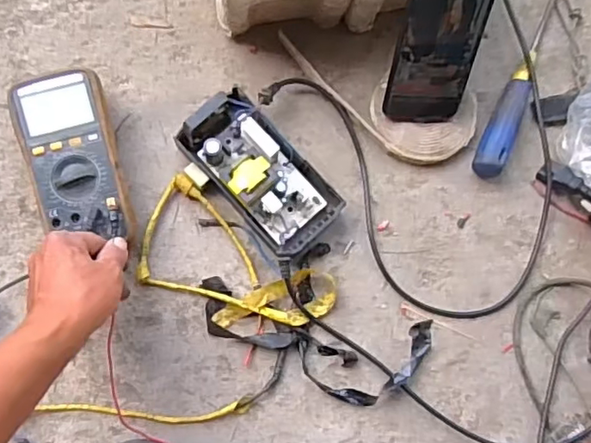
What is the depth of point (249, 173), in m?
0.541
